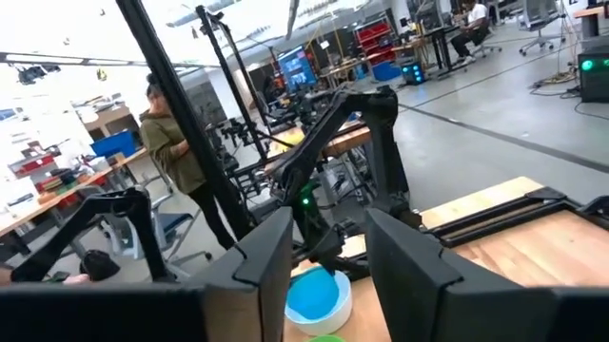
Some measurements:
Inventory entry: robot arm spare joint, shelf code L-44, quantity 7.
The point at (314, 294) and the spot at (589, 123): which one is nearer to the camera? point at (314, 294)
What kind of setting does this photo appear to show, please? A robotics lab or workshop
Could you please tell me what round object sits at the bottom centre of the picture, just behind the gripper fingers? A bowl
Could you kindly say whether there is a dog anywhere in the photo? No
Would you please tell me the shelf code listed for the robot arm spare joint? The shelf code listed is L-44.
